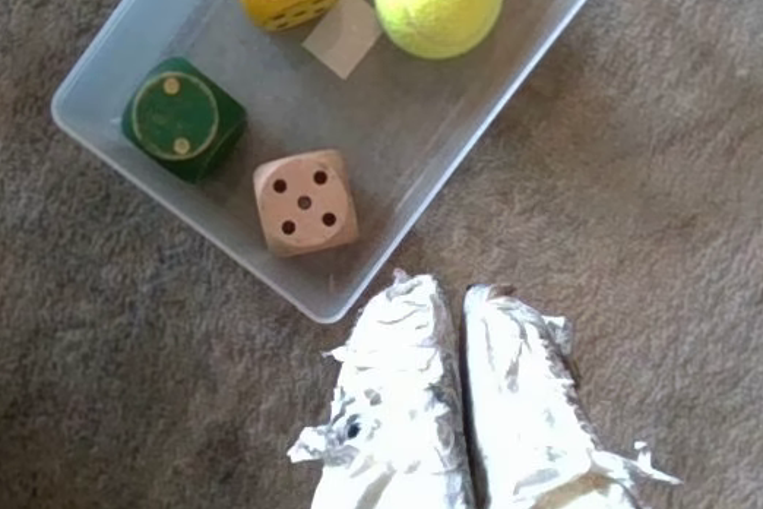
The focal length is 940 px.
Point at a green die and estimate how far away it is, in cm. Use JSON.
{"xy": [183, 119], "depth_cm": 49.0}
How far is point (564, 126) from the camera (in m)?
0.543
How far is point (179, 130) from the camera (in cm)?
49.1
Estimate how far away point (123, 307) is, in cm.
56.3
